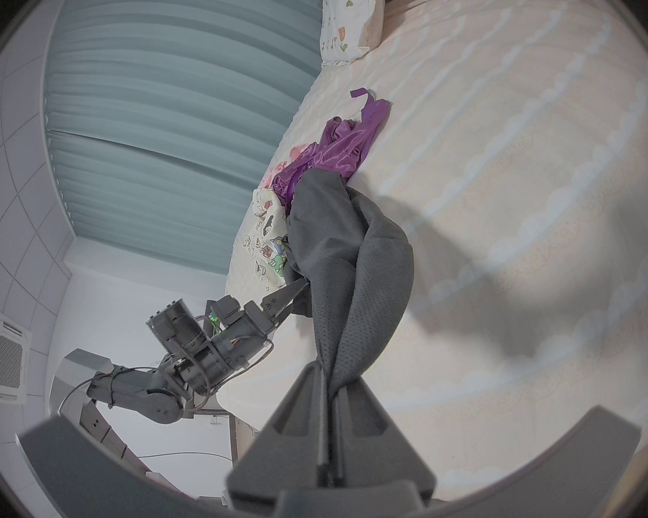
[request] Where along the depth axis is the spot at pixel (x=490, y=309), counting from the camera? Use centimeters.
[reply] 11.2 cm
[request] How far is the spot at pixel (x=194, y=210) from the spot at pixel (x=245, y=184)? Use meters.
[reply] 0.700 m
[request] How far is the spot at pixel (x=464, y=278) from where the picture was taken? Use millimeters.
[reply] 135 mm
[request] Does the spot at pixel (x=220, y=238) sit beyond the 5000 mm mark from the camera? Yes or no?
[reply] No
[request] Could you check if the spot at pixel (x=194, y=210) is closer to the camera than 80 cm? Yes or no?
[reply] No
